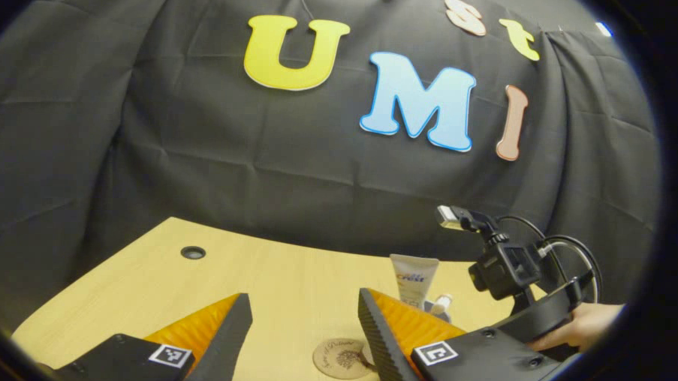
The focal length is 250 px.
Q: Give the depth of point (103, 253) relative to the camera. Answer in cm. Format: JSON
A: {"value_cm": 65.9}
Q: What's the distance from my viewpoint to point (388, 117) in cm? Format: JSON
A: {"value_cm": 77.6}
Q: Compute the depth of point (169, 246) in camera coordinates. Answer in cm. Format: JSON
A: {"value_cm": 46.3}
Q: From the camera's point of view, which is nearer: point (408, 46) or point (444, 280)? Format: JSON
A: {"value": "point (444, 280)"}
Q: Give an estimate of the distance between point (388, 117) and point (103, 253). Answer in cm. Format: JSON
A: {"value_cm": 138.3}
